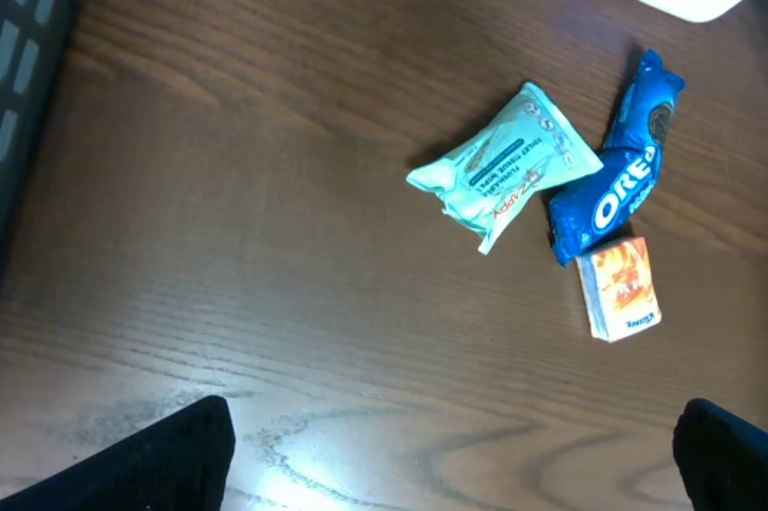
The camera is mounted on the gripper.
Question: Along the approach vector, what's the offset from the TCP to the orange box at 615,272? Give it in mm. No need to be exact.
Answer: 250 millimeters

Question: Lateral offset direction of the orange box relative to the TCP: left or right?
Answer: Right

Question: How far are the gripper fingertips from the packet at 528,152? Give it in mm. No need to be exact.
Answer: 254 millimeters

